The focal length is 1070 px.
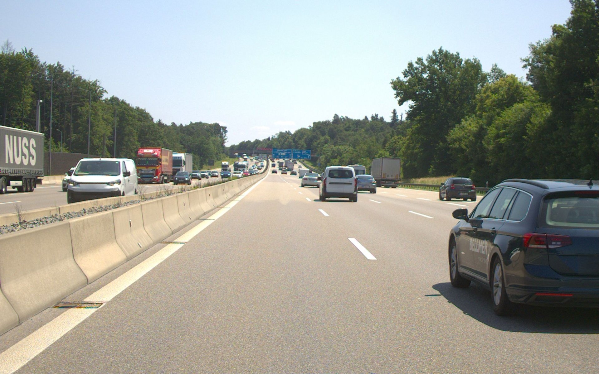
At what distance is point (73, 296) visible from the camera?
12.2 m

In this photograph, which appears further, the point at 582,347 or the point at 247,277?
the point at 247,277

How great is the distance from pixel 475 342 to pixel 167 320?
3.16 metres

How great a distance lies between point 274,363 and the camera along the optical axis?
851 cm

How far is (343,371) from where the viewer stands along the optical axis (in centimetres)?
824

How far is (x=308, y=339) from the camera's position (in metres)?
9.76

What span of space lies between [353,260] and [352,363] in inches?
388

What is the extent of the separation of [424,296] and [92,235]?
457 cm

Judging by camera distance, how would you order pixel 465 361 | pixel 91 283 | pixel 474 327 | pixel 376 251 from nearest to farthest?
pixel 465 361
pixel 474 327
pixel 91 283
pixel 376 251

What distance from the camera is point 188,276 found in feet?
49.6

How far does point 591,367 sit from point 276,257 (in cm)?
1062

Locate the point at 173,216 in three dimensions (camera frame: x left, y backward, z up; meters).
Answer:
(2.79, -24.09, -0.75)

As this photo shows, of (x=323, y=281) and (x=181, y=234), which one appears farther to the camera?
(x=181, y=234)

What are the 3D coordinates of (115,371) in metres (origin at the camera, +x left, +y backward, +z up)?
(1.37, -8.06, -1.41)

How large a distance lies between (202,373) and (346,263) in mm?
9817

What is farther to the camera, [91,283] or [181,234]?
[181,234]

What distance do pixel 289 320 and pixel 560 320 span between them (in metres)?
3.01

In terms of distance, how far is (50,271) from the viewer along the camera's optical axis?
11877 millimetres

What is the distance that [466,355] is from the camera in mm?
8952

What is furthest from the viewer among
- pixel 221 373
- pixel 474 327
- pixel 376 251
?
pixel 376 251

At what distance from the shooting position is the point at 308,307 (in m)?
12.1

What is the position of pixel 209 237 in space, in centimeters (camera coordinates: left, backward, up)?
(192, -2340, -119)

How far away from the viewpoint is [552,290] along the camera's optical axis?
361 inches
